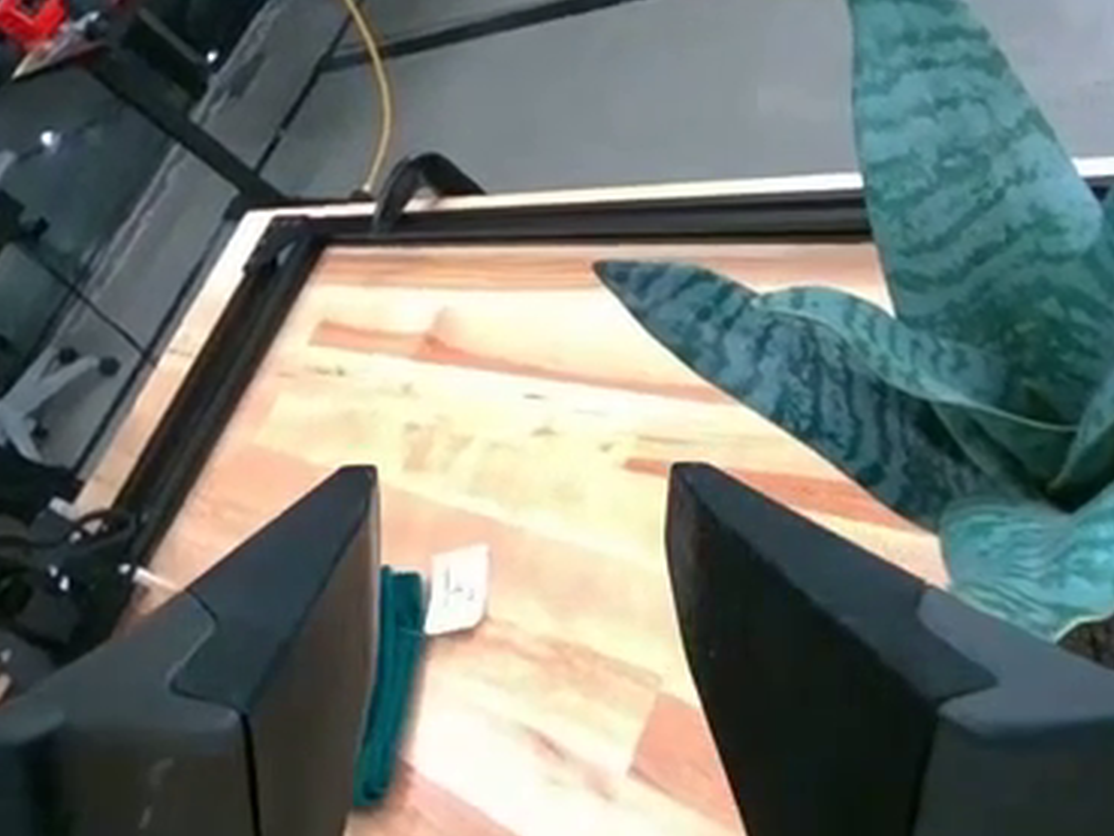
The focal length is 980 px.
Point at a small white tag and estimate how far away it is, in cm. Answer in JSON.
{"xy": [463, 565], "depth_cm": 54.6}
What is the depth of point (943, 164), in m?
0.246
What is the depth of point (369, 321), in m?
0.750
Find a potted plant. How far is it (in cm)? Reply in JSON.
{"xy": [1079, 411], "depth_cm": 23.3}
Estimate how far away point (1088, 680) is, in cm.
6.0
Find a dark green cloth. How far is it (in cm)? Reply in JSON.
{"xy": [403, 587], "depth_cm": 54.8}
